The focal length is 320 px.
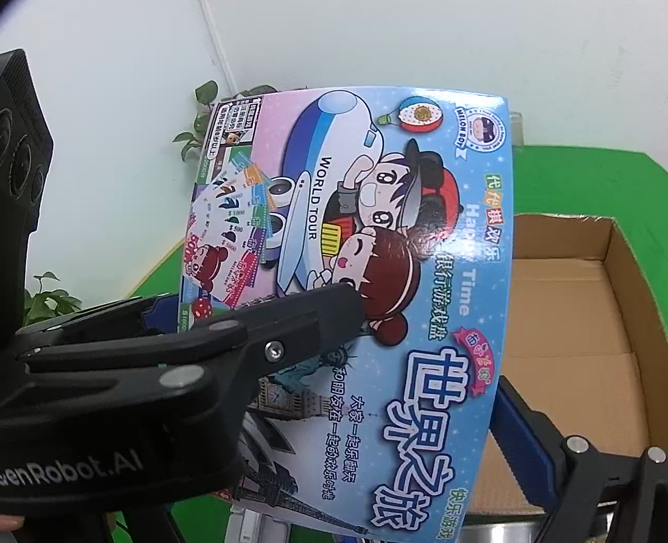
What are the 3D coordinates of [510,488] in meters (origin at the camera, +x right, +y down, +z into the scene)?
(0.140, 0.176, 0.188)

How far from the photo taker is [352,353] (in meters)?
0.112

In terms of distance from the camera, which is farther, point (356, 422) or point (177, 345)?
point (356, 422)

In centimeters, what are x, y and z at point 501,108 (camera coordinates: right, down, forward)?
(6.3, -6.5, 10.2)

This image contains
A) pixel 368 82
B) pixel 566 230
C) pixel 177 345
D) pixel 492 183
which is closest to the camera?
pixel 177 345

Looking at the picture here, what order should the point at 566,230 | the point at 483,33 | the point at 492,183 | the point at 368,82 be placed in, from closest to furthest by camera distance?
the point at 492,183
the point at 566,230
the point at 483,33
the point at 368,82

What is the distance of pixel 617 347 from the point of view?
0.798 feet

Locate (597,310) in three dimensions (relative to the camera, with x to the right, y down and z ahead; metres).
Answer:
(0.313, 0.044, 0.289)

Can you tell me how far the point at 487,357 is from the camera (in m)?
0.096

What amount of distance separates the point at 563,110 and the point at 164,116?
1.180 meters

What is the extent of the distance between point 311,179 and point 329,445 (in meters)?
0.103

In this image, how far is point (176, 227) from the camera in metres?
0.893

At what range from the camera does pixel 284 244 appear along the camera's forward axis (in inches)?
4.88

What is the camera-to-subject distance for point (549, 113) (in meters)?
0.696

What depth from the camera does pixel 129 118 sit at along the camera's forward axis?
2.299ft

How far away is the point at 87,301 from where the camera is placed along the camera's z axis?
63.4cm

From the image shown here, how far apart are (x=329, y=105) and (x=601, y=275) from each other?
416mm

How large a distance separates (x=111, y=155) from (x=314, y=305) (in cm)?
89.2

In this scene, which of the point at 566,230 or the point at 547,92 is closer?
the point at 566,230

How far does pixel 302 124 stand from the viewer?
127mm

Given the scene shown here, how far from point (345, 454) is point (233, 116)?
0.514 ft

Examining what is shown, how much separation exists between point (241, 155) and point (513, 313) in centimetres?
33.8

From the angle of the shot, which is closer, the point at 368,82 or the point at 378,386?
the point at 378,386
